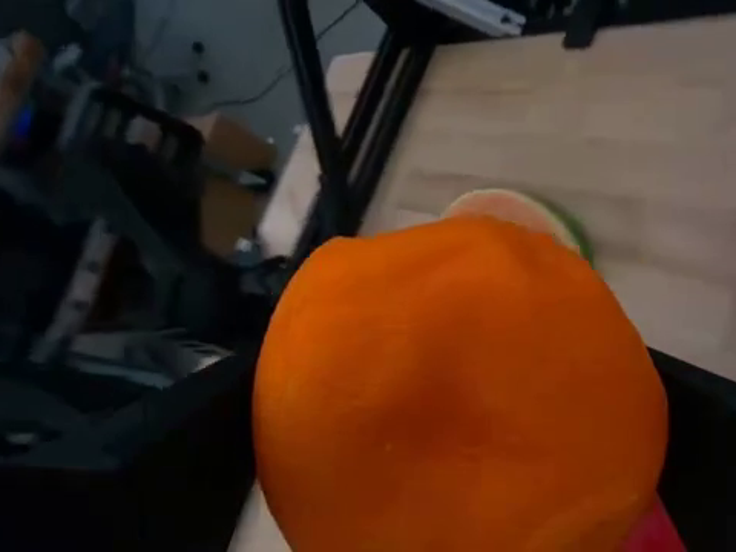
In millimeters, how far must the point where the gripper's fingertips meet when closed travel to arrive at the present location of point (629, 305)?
280

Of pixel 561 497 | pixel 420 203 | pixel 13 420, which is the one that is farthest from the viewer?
pixel 420 203

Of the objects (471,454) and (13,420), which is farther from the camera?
(13,420)

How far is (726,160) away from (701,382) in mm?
323

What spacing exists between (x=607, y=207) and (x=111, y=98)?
330 mm

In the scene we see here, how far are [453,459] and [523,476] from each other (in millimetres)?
11

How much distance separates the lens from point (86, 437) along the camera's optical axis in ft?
0.219

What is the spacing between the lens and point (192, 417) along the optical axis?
0.072 meters

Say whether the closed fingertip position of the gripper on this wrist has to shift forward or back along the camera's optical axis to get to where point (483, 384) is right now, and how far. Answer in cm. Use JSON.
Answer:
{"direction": "back", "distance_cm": 3.6}

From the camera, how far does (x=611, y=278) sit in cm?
34.9

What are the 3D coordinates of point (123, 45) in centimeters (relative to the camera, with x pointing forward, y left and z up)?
(336.8, 158.1, 150.2)

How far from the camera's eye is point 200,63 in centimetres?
341.6

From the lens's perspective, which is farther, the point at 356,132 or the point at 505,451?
the point at 356,132

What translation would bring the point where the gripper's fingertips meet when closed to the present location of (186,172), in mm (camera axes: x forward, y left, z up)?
(149, 110, 72)

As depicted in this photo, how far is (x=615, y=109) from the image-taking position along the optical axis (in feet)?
1.276

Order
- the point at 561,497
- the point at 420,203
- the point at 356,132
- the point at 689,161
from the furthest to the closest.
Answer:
the point at 356,132 > the point at 420,203 > the point at 689,161 > the point at 561,497

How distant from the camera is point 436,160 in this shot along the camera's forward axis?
50.8 centimetres

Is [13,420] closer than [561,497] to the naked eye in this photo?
No

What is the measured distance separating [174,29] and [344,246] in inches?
162.14

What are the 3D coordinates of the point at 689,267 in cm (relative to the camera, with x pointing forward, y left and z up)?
(31.5, -21.7, 0.6)

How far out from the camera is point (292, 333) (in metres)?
0.079

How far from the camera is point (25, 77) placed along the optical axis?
1742 mm

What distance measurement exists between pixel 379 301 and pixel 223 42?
3.668 metres

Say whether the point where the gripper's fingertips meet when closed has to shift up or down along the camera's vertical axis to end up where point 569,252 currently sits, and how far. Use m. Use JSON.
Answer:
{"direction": "up", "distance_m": 0.024}

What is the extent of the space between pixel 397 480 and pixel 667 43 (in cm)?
44.1

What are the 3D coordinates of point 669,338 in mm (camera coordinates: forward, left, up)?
(310, -199, -41)

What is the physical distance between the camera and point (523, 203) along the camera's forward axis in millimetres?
368
